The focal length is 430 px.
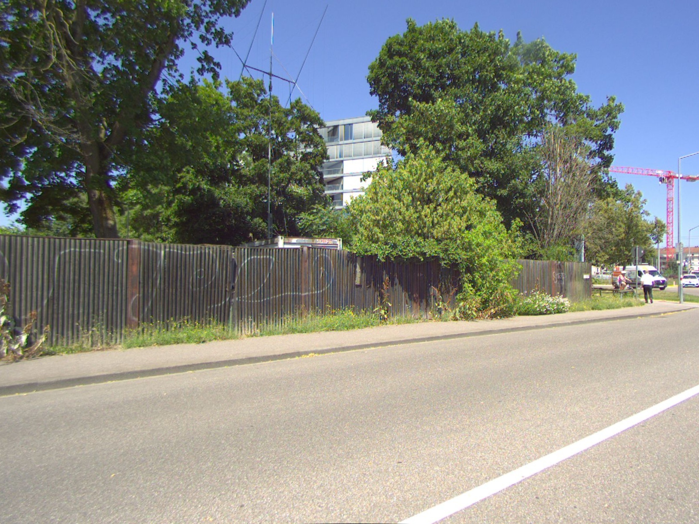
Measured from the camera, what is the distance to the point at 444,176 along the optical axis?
17.5 metres

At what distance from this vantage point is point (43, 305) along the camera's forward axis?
7.97 m

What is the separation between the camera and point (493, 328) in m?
11.6

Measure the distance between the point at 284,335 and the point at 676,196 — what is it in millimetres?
32679

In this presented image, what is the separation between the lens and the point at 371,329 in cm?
1053

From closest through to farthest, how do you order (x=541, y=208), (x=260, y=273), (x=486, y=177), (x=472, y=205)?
(x=260, y=273) < (x=472, y=205) < (x=486, y=177) < (x=541, y=208)

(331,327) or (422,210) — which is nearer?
(331,327)

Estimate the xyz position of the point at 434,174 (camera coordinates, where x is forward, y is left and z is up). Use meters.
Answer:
(16.52, -3.26, 3.22)

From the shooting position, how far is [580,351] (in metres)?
8.23

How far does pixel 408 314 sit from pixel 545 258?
839 cm

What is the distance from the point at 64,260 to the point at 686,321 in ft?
55.7

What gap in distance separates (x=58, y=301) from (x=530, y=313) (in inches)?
529

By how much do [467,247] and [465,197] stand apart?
6.49 ft

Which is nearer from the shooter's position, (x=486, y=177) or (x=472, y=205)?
(x=472, y=205)

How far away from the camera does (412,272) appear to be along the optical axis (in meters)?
13.4

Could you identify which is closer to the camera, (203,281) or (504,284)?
(203,281)

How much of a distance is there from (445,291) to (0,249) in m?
11.5

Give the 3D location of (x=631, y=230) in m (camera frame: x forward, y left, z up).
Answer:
(35.32, -23.51, 2.51)

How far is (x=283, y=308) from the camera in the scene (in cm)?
1073

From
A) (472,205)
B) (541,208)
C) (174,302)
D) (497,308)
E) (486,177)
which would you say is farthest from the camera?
(541,208)

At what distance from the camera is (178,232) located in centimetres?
3319

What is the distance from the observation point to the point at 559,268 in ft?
61.0

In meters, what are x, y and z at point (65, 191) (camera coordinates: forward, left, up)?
(18.90, 12.27, 2.95)
